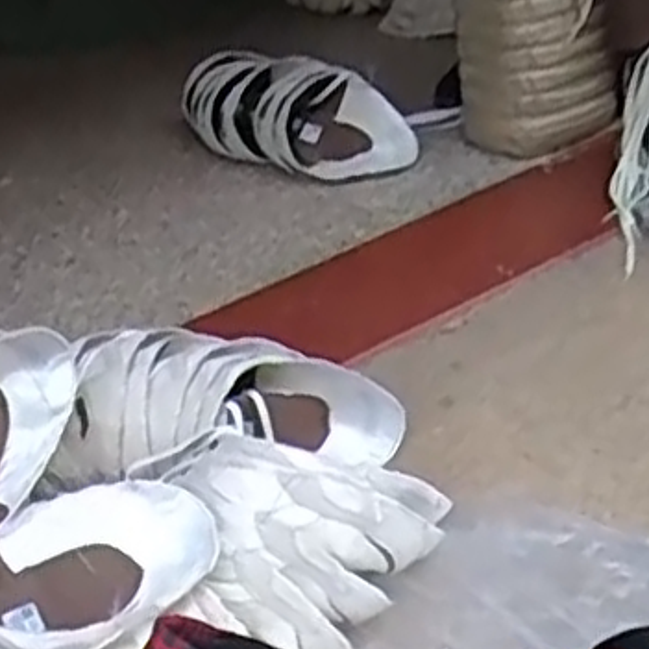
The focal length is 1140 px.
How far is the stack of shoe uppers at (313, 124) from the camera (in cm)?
169.4
